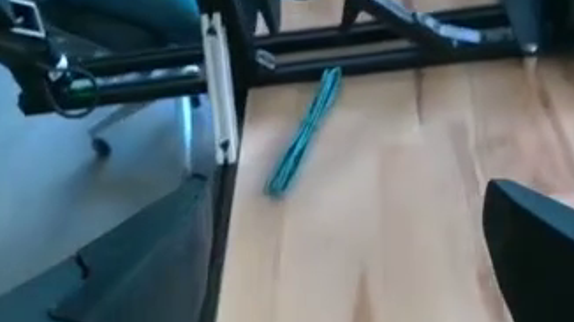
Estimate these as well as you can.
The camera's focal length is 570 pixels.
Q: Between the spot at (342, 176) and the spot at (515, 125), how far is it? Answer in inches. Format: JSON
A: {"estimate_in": 6.8}
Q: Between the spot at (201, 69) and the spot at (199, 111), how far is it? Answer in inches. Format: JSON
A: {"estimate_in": 45.5}
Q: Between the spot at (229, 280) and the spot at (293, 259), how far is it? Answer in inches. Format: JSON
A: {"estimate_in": 2.2}
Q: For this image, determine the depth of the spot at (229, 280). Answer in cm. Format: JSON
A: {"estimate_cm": 50.1}
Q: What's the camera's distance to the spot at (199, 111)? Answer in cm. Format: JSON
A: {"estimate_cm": 180.7}
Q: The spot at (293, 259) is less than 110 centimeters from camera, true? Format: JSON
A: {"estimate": true}
